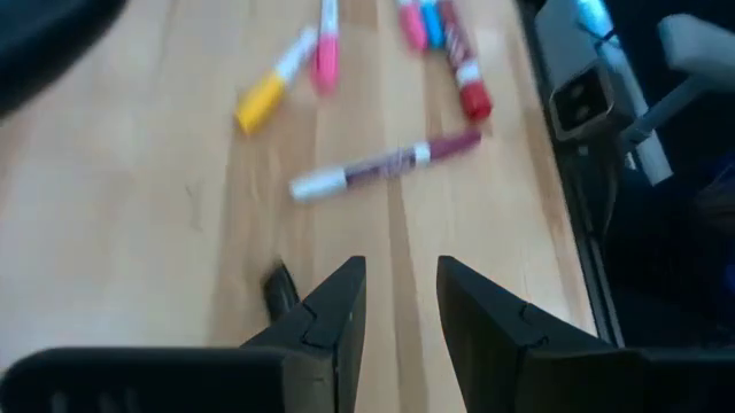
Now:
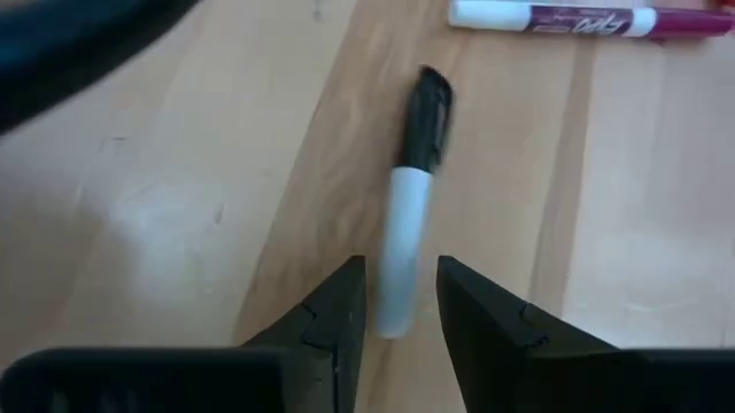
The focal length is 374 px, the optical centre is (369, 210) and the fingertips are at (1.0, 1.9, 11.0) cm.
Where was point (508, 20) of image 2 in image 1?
[333, 190]
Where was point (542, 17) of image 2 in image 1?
[354, 172]
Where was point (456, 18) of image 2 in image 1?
[296, 202]
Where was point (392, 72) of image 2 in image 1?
[259, 255]
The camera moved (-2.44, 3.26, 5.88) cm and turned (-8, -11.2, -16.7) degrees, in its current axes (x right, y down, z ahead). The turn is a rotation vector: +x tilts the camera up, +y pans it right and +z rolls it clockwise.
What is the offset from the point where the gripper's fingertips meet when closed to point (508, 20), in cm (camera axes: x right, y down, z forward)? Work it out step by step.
Same point in image 1: (333, 190)
Lens distortion: small
With the camera's turn undone = (333, 190) rotated by (8, 11.2, 16.7) degrees = (421, 138)
Parallax in y = 138 - 20 = 118 px
Pixels from centre = 138 - 210 = -72 px
Depth = (focal length · move down - pixels from centre · move ahead) / parallax = (374 · 3.26 - (-72) · 5.88) / 118 = (1219.24 - (-423.36)) / 118 = 1642.6 / 118 = 13.9 cm
Right of the camera = (x - centre x) · depth / focal length = (508 - 369) · 13.9 / 374 = 5.2 cm
Down from the camera = (y - centre y) · depth / focal length = (20 - 210) · 13.9 / 374 = -7.1 cm
Offset = (right, down, depth) - fingertips = (5.2, -7.1, 13.9) - (1.0, 1.9, 11.0) = (4.2, -9.0, 2.9) cm
Between the fingers? no
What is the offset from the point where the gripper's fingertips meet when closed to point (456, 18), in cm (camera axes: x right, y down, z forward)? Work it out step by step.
Same point in image 1: (296, 202)
Lens distortion: small
With the camera's turn undone = (296, 202) rotated by (8, 11.2, 16.7) degrees = (381, 140)
Parallax in y = 140 - 18 = 122 px
Pixels from centre = 140 - 210 = -70 px
Depth = (focal length · move down - pixels from centre · move ahead) / parallax = (374 · 3.26 - (-70) · 5.88) / 122 = (1219.24 - (-411.6)) / 122 = 1630.84 / 122 = 13.4 cm
Right of the camera = (x - centre x) · depth / focal length = (456 - 369) · 13.4 / 374 = 3.1 cm
Down from the camera = (y - centre y) · depth / focal length = (18 - 210) · 13.4 / 374 = -6.9 cm
Offset = (right, down, depth) - fingertips = (3.1, -6.9, 13.4) - (1.0, 1.9, 11.0) = (2.1, -8.8, 2.4) cm
Between the fingers? no
